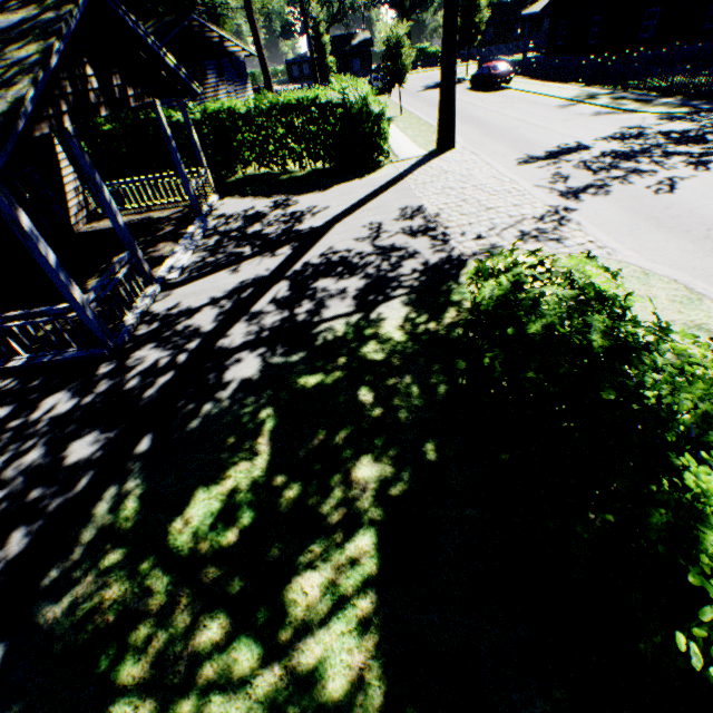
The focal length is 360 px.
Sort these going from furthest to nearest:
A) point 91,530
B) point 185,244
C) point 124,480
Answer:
point 185,244 → point 124,480 → point 91,530

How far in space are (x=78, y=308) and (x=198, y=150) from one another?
32.9 ft

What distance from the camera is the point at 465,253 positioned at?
873 centimetres

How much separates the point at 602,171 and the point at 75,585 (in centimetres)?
1642

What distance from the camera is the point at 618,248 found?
800 centimetres

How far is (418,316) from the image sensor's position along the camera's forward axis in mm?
7008

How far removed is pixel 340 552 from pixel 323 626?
2.22 feet

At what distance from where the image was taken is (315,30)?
163 feet

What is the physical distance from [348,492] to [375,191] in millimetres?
11804

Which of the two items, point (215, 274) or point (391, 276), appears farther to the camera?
point (215, 274)

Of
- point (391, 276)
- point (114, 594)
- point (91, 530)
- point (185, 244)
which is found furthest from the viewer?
point (185, 244)

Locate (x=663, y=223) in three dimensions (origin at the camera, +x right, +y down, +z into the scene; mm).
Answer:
(7459, -3235, 8664)

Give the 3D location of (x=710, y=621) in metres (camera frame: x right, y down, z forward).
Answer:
(1.56, 1.17, 1.58)

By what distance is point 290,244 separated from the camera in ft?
34.2

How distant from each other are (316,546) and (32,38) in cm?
927

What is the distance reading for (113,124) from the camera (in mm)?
16094

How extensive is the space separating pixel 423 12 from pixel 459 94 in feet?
195

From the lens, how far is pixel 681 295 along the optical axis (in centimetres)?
638

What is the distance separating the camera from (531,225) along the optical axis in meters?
9.35

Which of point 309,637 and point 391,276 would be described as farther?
point 391,276

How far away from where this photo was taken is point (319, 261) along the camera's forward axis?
9.38 metres

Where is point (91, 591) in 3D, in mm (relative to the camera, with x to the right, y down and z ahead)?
(-2905, 2575, 3914)

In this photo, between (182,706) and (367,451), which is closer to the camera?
(182,706)
